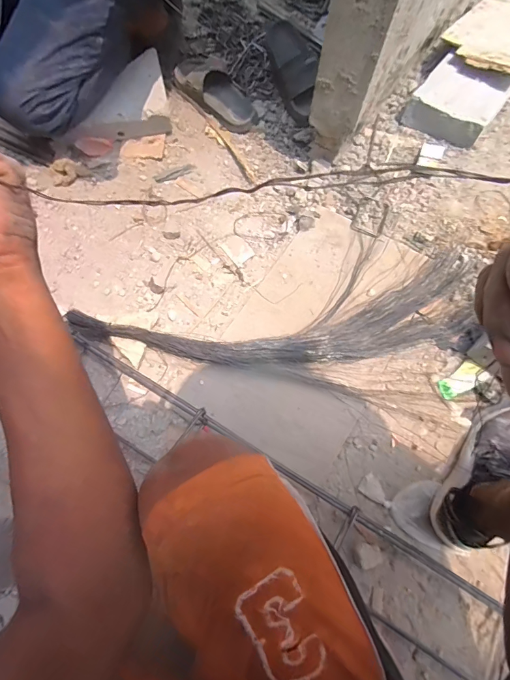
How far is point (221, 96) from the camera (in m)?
0.956
